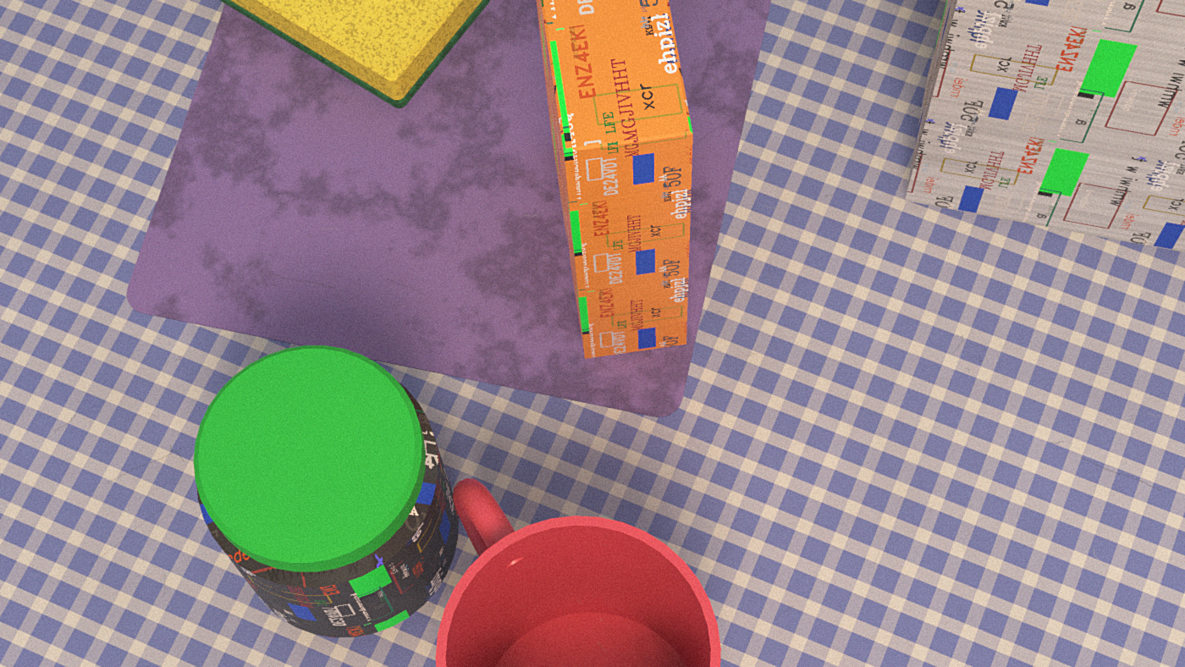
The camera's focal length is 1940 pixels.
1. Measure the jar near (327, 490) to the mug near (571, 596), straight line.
About 10.2cm, straight-line.
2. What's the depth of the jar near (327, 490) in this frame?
61.3cm, roughly.
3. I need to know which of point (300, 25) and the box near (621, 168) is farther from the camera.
Point (300, 25), it's more distant.
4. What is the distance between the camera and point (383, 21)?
Its depth is about 75.8cm.
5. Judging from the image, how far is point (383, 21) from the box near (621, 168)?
The distance is about 20.6cm.
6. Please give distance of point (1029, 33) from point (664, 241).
That's roughly 13.5cm.
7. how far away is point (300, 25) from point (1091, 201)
That's roughly 31.0cm.
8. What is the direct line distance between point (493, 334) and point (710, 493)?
10.2cm
